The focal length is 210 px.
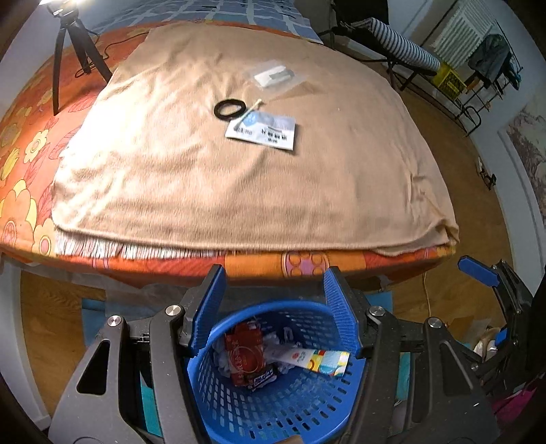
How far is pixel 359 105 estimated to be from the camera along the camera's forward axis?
0.339 m

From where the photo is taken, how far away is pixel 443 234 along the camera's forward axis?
11.65 inches

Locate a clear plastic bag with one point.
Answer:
(277, 78)

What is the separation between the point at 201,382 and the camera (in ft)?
0.692

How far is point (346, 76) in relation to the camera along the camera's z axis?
379 mm

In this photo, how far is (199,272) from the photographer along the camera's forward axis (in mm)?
177

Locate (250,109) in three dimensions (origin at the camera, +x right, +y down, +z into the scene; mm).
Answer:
(-28, -136, 242)

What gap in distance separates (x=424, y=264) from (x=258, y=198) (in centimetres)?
34.6

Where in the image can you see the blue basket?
(273,410)

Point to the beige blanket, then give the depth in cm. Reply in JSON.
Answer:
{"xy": [239, 191], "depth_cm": 20.5}

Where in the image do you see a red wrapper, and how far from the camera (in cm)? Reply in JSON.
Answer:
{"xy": [246, 354], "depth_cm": 37.2}

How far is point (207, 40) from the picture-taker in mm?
294

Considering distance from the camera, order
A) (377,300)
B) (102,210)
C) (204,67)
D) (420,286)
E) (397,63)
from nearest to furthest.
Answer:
(102,210), (204,67), (377,300), (420,286), (397,63)

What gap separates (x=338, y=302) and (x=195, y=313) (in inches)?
2.60

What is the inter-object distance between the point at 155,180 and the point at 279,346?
1.251 feet

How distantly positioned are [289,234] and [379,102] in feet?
1.281

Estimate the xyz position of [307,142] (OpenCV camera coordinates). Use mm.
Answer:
(43, -93, 253)

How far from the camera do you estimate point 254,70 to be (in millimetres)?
284

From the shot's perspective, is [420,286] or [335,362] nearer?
[335,362]

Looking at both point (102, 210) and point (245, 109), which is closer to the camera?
point (102, 210)

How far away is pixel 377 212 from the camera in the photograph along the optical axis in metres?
0.251

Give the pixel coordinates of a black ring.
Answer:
[229,109]
